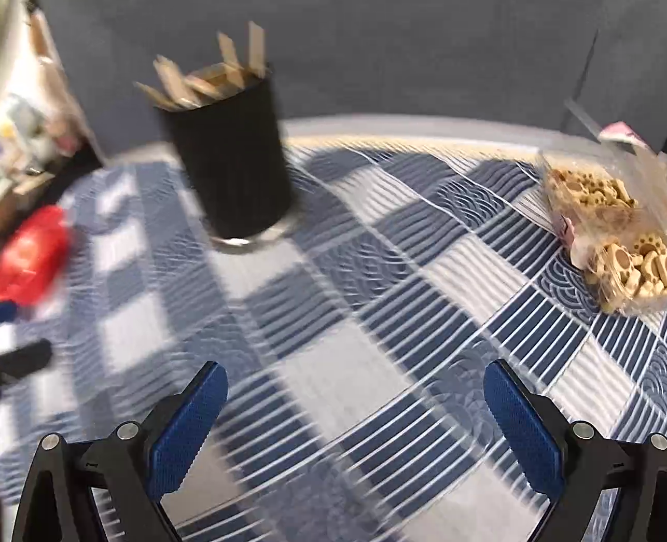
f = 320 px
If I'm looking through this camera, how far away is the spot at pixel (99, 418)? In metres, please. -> Maybe 0.22 metres.
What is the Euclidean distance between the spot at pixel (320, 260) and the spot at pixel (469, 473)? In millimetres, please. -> approx 218 millimetres
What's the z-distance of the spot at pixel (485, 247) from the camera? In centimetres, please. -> I'd say 28 centimetres.
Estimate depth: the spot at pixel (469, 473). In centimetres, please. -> 17 centimetres from the camera.
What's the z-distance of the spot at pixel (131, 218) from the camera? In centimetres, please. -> The spot at pixel (131, 218) sits about 39 centimetres away.
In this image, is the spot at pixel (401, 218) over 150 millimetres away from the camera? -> Yes.
